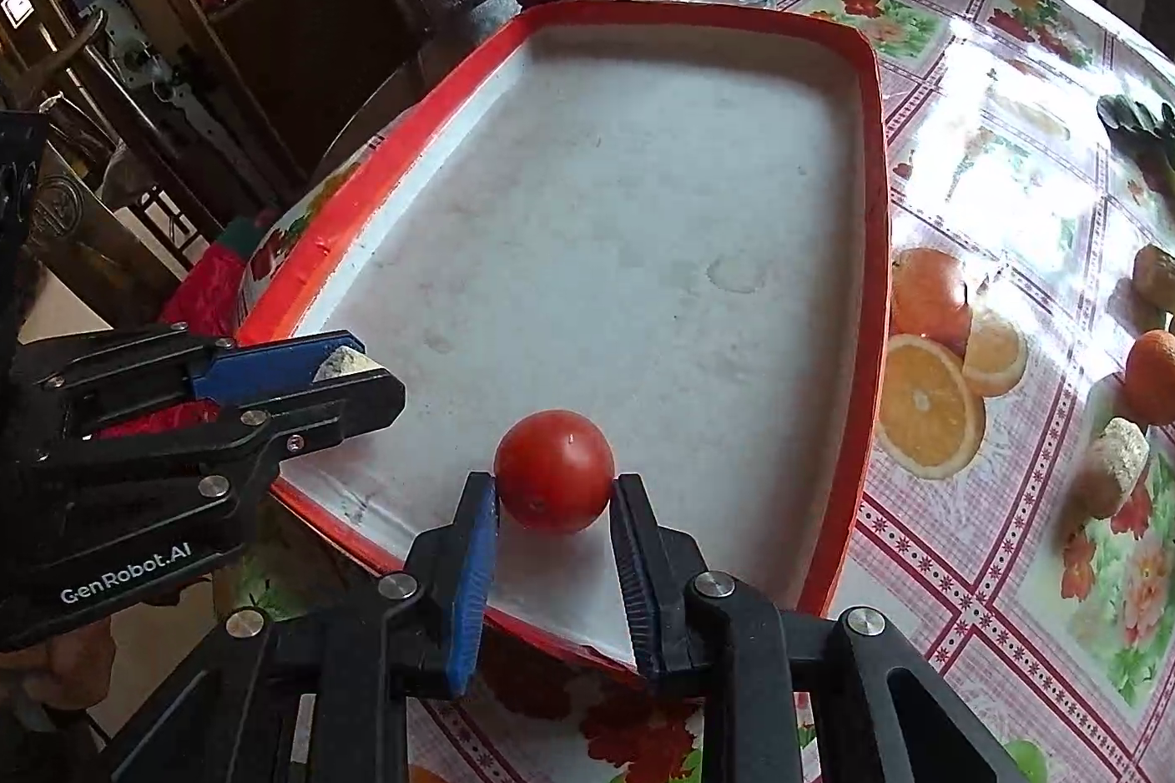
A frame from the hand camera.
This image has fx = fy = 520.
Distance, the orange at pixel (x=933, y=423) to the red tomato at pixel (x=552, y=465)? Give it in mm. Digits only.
119
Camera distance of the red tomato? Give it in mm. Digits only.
114
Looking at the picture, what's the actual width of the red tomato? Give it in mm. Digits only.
28
